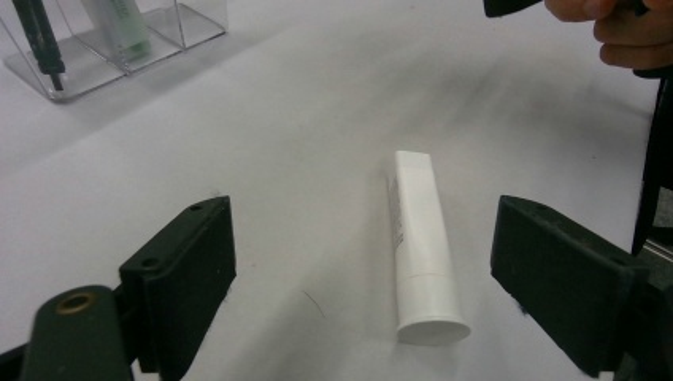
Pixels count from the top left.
[INFO] nearest to cam (pixel (x=538, y=265)|pixel (x=611, y=54)): Pixel (x=538, y=265).
[INFO] nearest to cam (pixel (x=88, y=43)|pixel (x=556, y=229)): Pixel (x=556, y=229).
[INFO] nearest to cam (pixel (x=169, y=15)|pixel (x=137, y=289)): Pixel (x=137, y=289).
[INFO] depth at pixel (x=413, y=208): 0.152 meters.
